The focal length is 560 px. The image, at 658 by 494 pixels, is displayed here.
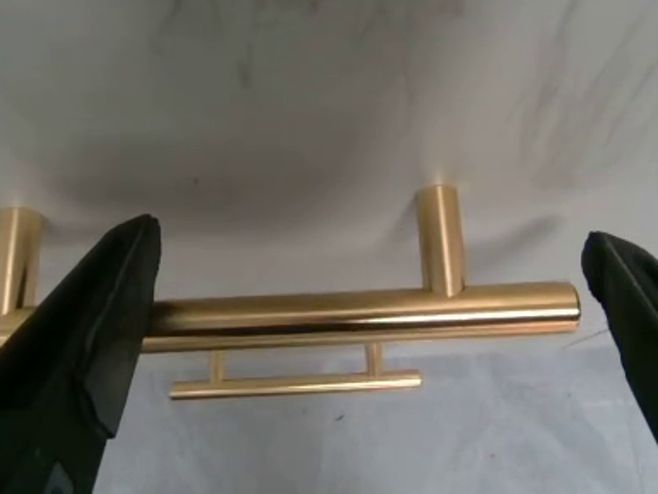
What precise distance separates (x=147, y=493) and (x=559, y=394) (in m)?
0.371

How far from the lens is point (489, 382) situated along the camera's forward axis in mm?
490

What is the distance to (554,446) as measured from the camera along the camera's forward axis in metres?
0.473

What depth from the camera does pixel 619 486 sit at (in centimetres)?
46.1

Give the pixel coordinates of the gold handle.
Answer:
[339, 310]

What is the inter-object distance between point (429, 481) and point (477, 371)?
0.102m

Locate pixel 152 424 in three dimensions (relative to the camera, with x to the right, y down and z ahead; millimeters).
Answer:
(-158, 160, 501)

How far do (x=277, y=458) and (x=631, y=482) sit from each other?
0.301m

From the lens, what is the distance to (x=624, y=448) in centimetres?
47.0

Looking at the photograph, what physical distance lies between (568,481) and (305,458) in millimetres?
224

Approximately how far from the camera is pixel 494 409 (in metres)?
0.484

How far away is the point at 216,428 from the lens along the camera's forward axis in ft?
1.625

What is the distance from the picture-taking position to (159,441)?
495 mm

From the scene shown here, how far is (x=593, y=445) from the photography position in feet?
1.548

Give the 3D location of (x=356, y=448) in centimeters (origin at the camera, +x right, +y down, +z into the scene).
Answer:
(2.4, 17.6, 48.1)
